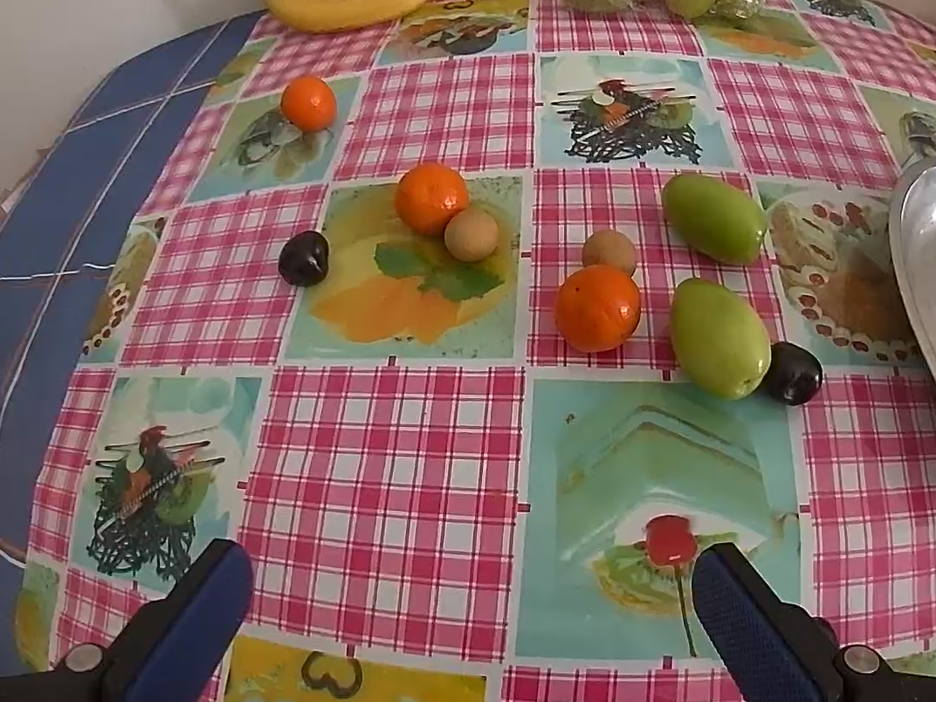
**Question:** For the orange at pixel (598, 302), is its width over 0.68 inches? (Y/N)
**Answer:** Y

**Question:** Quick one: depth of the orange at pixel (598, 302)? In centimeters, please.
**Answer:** 20.8 centimeters

